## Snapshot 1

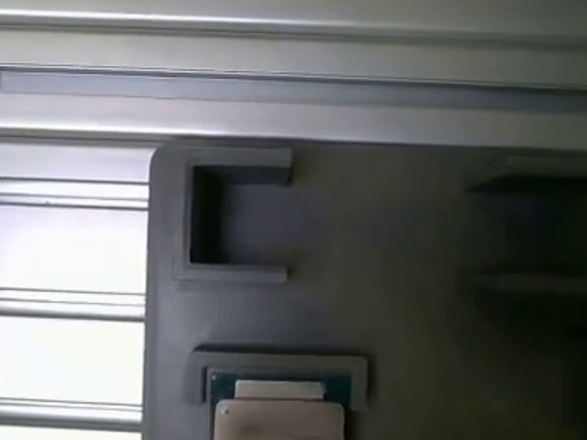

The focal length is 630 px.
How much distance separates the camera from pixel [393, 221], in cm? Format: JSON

{"estimate_cm": 21.7}

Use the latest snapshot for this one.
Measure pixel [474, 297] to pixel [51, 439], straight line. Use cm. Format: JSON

{"estimate_cm": 15.7}

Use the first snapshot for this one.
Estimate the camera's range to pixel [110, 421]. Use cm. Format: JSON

{"estimate_cm": 21.4}

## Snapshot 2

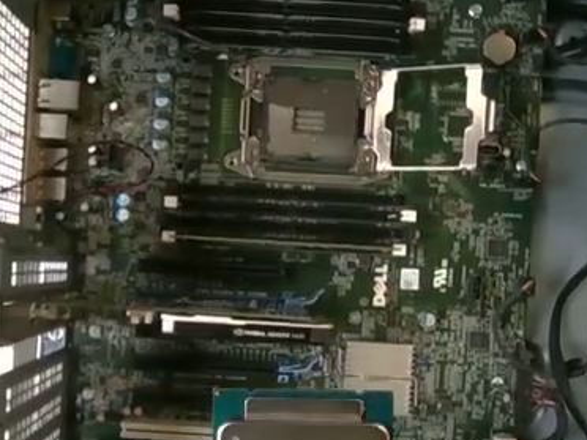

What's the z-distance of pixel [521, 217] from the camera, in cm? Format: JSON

{"estimate_cm": 40.2}

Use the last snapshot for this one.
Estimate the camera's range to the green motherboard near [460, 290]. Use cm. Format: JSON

{"estimate_cm": 39.6}

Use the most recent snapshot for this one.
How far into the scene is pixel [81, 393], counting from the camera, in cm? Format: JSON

{"estimate_cm": 37.6}

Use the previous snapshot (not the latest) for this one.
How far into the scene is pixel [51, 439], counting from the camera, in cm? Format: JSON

{"estimate_cm": 21.2}

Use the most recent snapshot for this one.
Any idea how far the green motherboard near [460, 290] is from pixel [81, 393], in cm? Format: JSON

{"estimate_cm": 24.7}

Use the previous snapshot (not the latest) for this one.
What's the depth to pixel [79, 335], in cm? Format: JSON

{"estimate_cm": 21.5}

